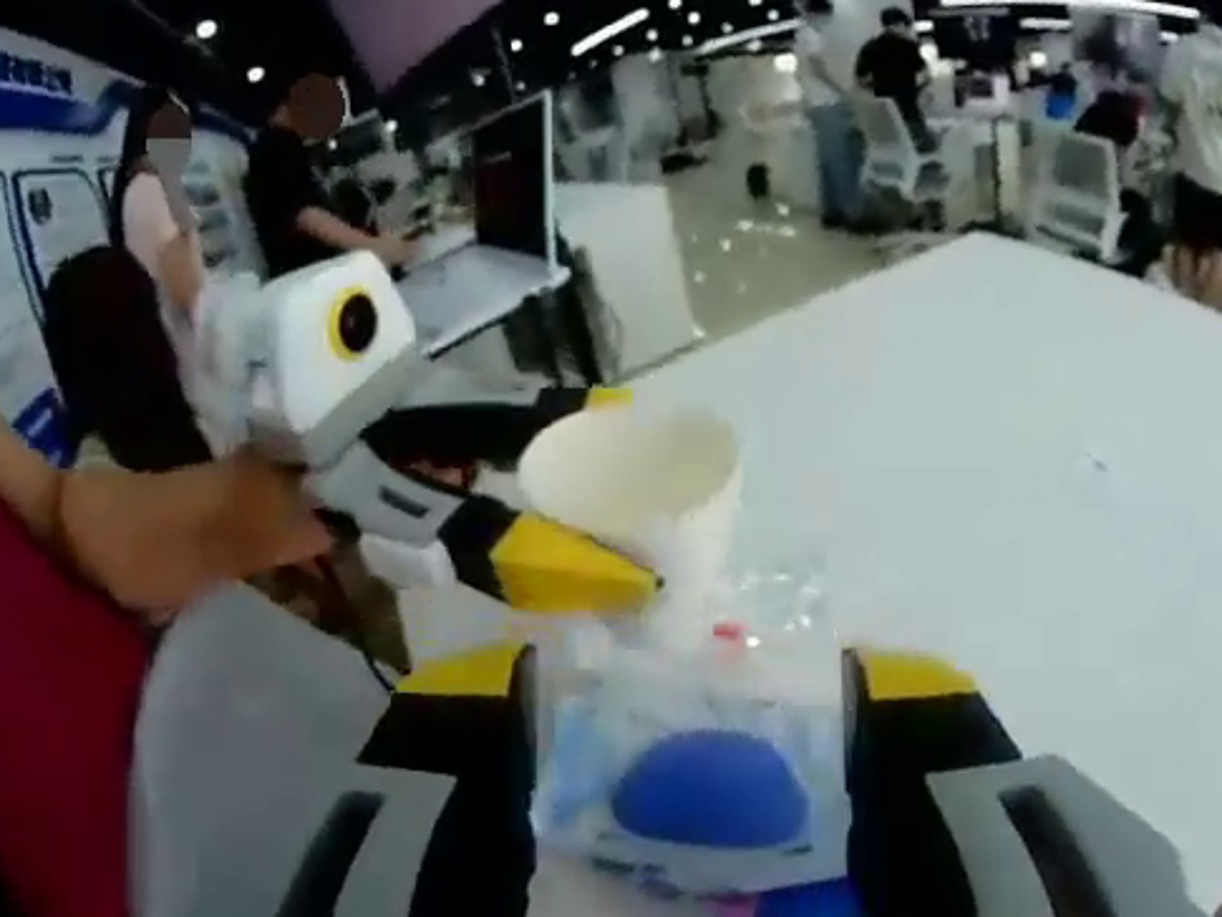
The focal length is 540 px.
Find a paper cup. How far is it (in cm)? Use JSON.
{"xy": [648, 479], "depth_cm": 17.1}
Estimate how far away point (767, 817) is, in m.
0.227
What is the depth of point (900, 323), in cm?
69.6
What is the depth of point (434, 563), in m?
0.148
